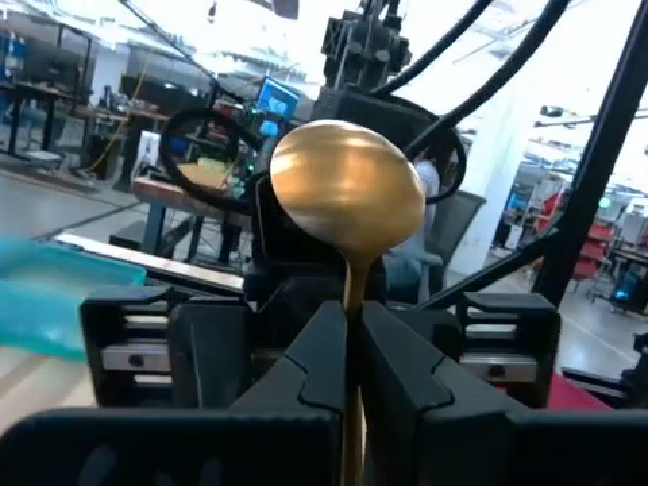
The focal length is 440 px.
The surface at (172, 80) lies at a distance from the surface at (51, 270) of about 15.8 ft.
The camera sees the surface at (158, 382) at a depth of 0.6 ft.
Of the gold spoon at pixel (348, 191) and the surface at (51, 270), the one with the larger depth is the surface at (51, 270).
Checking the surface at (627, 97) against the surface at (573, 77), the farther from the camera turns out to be the surface at (573, 77).
